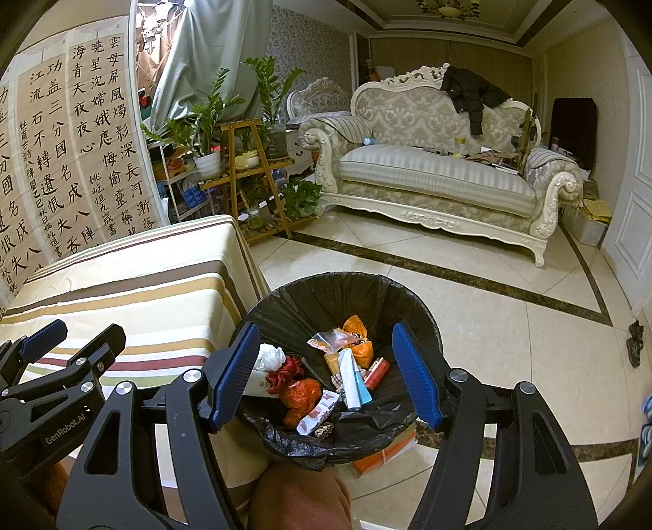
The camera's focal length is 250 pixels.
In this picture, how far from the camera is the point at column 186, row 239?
Roughly 0.390 meters
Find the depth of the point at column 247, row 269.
Roughly 0.480 meters
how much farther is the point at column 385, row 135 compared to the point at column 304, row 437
Roughly 1.606 meters
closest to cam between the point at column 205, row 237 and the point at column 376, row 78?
The point at column 205, row 237
